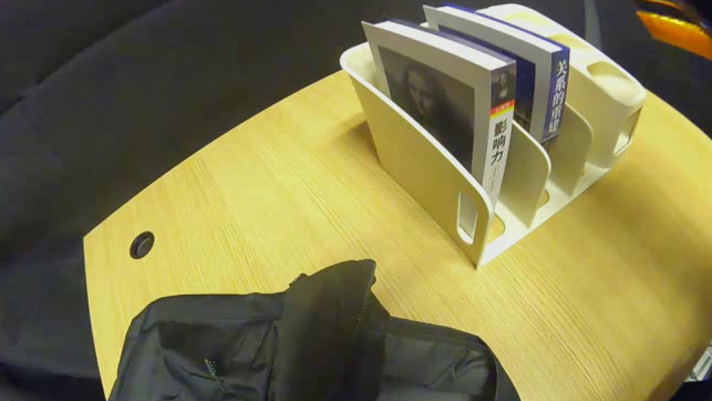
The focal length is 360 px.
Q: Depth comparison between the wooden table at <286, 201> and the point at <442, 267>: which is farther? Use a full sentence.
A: Between the wooden table at <286, 201> and the point at <442, 267>, the more distant from the lens is the wooden table at <286, 201>.
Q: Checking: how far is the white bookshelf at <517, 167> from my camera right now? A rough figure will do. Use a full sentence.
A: From where the picture was taken, the white bookshelf at <517, 167> is about 362 mm away.
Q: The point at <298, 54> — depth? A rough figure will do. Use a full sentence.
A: In camera coordinates, the point at <298, 54> has a depth of 609 mm.
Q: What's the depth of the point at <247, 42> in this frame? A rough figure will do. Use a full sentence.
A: From the lens, the point at <247, 42> is about 526 mm away.
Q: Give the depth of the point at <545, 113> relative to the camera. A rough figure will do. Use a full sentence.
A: The point at <545, 113> appears at a camera distance of 315 mm.
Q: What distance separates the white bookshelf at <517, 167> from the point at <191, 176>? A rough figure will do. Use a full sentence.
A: The Euclidean distance from the white bookshelf at <517, 167> to the point at <191, 176> measures 549 mm.
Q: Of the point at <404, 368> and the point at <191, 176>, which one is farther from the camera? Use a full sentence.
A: Comparing the point at <191, 176> with the point at <404, 368>, the object at greater depth is the point at <191, 176>.
